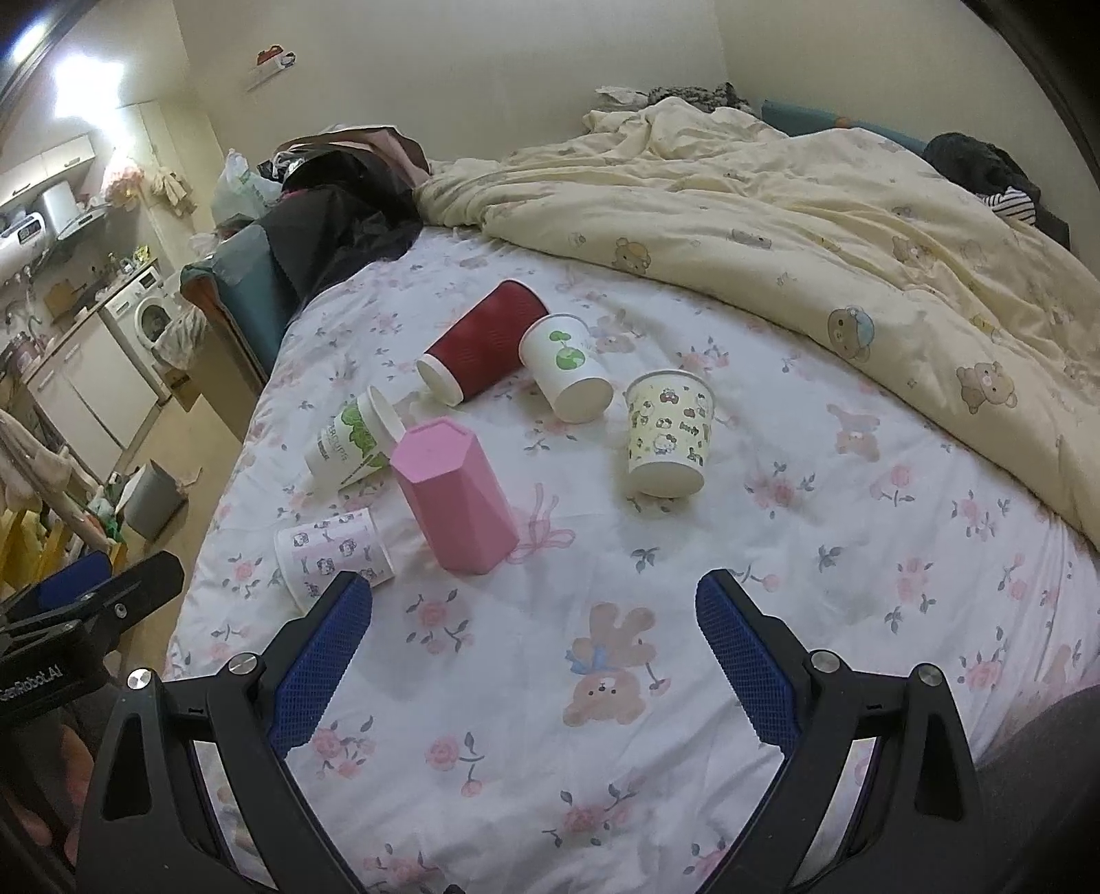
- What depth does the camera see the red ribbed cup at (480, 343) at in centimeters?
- approximately 39.6 cm
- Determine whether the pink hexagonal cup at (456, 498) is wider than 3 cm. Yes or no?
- yes
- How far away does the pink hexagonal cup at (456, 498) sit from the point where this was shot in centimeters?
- approximately 23.8 cm
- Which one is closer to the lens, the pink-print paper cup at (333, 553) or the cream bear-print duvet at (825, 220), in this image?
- the pink-print paper cup
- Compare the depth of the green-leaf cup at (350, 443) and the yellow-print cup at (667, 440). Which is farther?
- the green-leaf cup
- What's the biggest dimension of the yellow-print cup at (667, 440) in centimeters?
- approximately 9.2 cm
